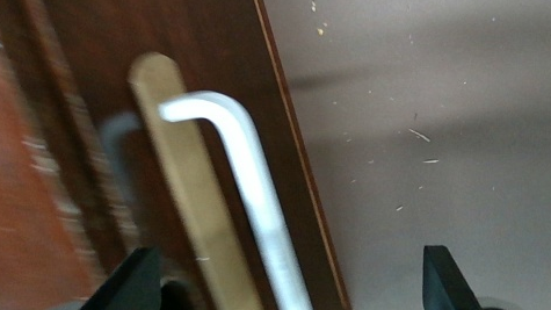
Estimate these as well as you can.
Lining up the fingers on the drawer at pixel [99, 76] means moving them 2.7 inches left and 2.7 inches up.
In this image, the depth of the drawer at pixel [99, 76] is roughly 6.2 inches.
